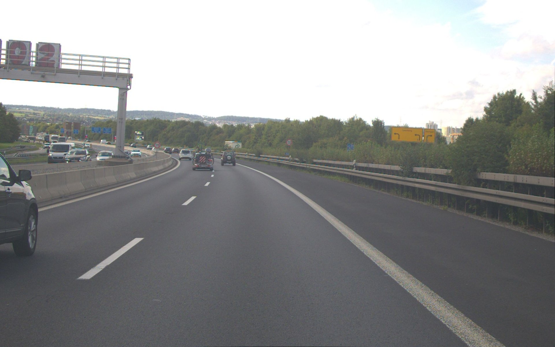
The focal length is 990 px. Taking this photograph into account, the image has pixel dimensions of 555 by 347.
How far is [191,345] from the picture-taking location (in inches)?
318

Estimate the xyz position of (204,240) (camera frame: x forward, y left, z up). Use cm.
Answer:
(1779, 129, -125)

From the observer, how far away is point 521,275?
42.4 feet

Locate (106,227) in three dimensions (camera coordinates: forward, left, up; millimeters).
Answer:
(20600, 3519, -1180)

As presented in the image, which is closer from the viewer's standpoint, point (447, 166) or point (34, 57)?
point (447, 166)

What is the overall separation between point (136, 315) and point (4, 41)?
190ft

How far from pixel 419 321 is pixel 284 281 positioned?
124 inches

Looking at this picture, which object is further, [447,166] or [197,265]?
[447,166]

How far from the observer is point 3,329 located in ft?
28.3

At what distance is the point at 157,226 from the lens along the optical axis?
20858mm

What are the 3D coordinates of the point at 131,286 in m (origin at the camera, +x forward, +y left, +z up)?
(11.67, 1.70, -1.37)

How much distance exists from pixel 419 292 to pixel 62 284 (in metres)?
4.16

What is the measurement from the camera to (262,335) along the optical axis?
8443 mm

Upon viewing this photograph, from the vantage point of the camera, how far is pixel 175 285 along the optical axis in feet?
38.2

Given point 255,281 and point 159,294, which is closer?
point 159,294

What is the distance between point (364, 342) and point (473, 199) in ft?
76.3

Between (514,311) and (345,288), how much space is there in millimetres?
2164

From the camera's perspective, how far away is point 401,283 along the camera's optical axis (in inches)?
475

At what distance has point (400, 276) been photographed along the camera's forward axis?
41.7 ft

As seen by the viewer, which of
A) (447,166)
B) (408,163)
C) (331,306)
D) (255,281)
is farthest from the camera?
(408,163)

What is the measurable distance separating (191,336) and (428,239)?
10583mm

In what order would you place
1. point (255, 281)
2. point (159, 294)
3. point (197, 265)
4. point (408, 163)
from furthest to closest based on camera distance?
point (408, 163)
point (197, 265)
point (255, 281)
point (159, 294)

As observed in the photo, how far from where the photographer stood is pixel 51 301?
10.4m
